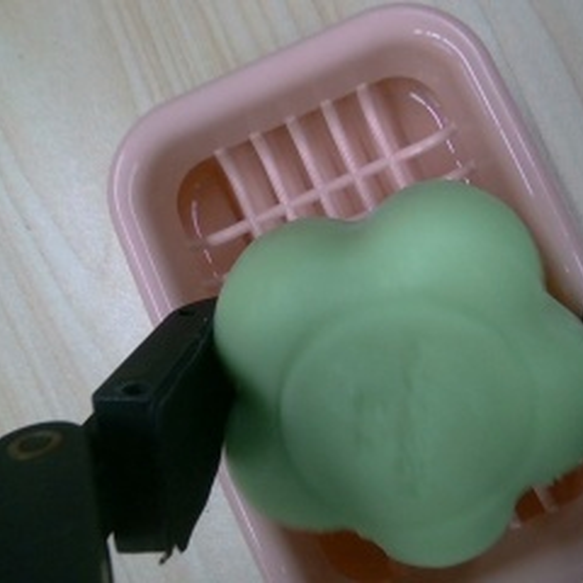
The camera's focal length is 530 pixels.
For a grab at the centre of this view, which way would the grab be too far relative to the green flower-shaped soap, right or left?
left
What sign is the green flower-shaped soap's horizontal offset from centre if leftward counts as positive, negative or positive?
negative
Tapping the pink soap dish at (156, 156) on its left edge sends it which way, toward the centre or away from the centre of the image?
toward the centre
